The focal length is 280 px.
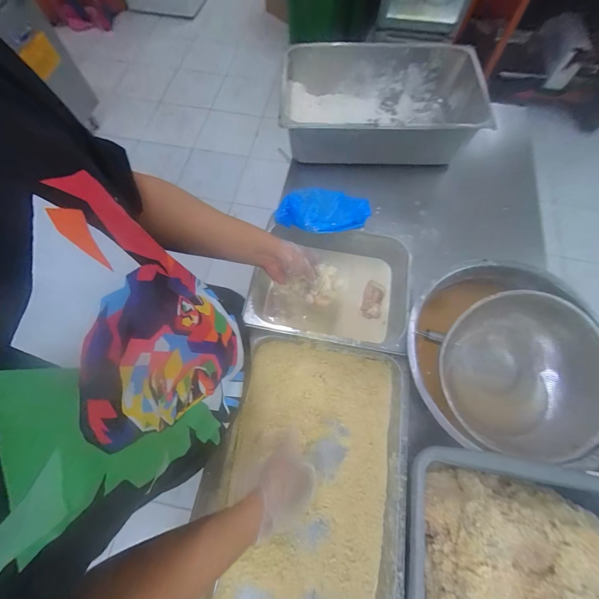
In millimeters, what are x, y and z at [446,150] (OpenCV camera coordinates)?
(390, -398, 746)

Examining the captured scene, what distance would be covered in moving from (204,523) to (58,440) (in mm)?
283

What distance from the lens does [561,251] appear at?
1.653m

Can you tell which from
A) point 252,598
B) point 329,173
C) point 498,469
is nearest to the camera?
point 498,469

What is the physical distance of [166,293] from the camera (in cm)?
26.6

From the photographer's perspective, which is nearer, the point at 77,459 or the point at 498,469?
the point at 77,459

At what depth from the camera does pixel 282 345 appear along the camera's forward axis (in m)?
0.587

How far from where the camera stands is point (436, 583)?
0.399 m

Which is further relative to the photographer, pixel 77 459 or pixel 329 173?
pixel 329 173

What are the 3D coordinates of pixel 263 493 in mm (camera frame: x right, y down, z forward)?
(-51, 275, 397)

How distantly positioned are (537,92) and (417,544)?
8.766ft

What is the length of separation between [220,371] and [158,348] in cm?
10.9

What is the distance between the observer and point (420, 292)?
21.01 inches

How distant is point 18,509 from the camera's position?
0.146 metres

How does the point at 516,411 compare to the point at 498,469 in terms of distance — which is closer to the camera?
the point at 498,469

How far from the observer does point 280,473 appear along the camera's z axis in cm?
42.9

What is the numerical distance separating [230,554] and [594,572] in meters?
0.461

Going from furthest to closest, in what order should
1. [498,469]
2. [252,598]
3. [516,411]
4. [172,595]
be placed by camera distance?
[516,411] → [252,598] → [498,469] → [172,595]

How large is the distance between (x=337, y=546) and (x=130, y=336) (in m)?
0.529

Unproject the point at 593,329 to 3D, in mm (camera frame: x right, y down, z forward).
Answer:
(488, 50, 465)

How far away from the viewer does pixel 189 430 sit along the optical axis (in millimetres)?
301

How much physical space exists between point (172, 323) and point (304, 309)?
0.384 metres

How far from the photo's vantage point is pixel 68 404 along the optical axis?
0.170 metres
